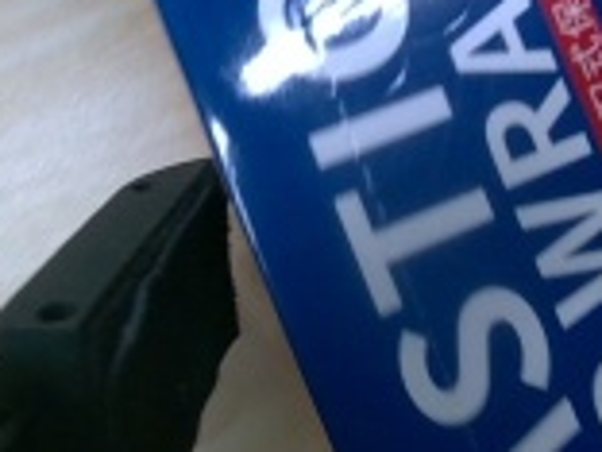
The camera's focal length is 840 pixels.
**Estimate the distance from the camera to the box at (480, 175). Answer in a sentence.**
It's roughly 8.7 cm from the lens.

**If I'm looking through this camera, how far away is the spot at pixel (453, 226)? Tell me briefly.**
About 8.7 cm.

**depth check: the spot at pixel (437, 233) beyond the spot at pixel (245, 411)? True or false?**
false

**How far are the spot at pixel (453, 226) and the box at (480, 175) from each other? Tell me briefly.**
0.6 cm

